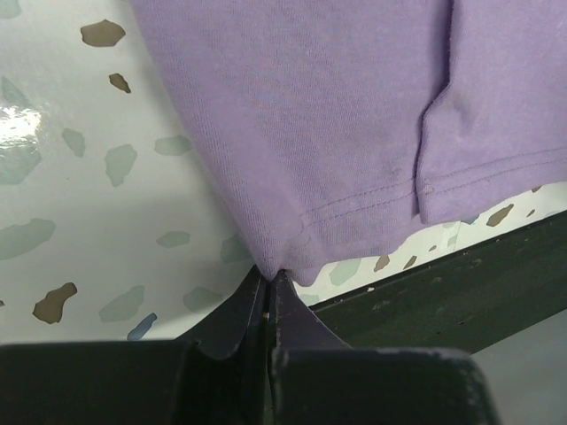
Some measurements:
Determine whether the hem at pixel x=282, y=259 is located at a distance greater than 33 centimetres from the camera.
no
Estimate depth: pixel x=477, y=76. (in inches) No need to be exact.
5 inches
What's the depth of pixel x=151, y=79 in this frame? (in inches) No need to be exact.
4 inches
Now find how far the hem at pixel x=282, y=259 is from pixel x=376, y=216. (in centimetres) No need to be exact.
5 centimetres
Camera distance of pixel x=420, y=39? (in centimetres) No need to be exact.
12 centimetres
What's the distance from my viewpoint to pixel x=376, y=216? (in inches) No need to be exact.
6 inches
